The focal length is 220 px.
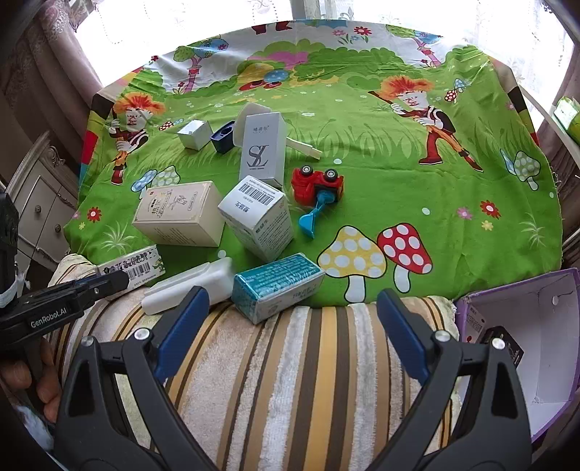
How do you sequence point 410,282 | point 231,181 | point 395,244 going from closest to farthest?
1. point 410,282
2. point 395,244
3. point 231,181

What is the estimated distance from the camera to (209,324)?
140 millimetres

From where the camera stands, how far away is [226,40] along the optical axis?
0.42m

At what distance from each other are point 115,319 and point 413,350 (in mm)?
207

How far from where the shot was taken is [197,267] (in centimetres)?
18.2

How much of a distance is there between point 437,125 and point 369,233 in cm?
25.8

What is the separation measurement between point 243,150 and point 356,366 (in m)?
0.23

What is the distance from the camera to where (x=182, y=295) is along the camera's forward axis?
0.15m

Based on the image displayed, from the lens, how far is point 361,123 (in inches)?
12.12

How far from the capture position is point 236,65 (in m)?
0.42

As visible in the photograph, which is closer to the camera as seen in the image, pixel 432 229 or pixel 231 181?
pixel 432 229

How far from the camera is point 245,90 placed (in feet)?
1.39

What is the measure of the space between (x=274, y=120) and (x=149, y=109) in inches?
14.92

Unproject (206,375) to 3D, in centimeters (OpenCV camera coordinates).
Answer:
(-5.1, 8.8, 10.2)

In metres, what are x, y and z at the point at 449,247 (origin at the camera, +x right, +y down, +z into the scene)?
(0.163, 0.023, 0.191)

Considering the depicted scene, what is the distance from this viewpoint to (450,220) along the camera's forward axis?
205 mm

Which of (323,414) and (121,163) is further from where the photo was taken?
(121,163)
